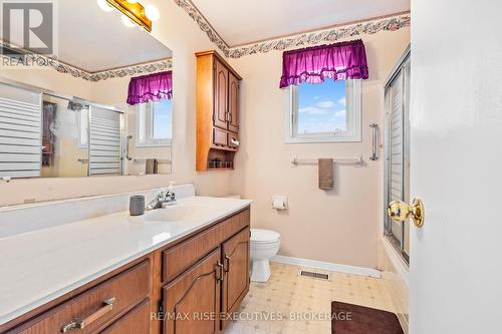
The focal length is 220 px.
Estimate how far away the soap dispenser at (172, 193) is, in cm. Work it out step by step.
Opposite edges: (171, 181), (172, 203)
Actual size ≈ 15.0 cm
Size in the image = √((172 - 171)² + (203 - 181)²) = 22 px
Distance from the camera = focal length × actual size / size in the image = 220 × 15.0 / 22 = 150.0 cm
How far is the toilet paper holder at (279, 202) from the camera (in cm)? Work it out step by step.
Opposite edges: (272, 202), (287, 202)
Actual size ≈ 16.9 cm
Size in the image = 287 - 272 = 15 px
Distance from the camera = focal length × actual size / size in the image = 220 × 16.9 / 15 = 247.9 cm
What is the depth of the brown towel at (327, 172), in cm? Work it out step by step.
Opposite edges: (326, 158), (326, 190)
Actual size ≈ 32.3 cm
Size in the image = 190 - 158 = 32 px
Distance from the camera = focal length × actual size / size in the image = 220 × 32.3 / 32 = 222.1 cm
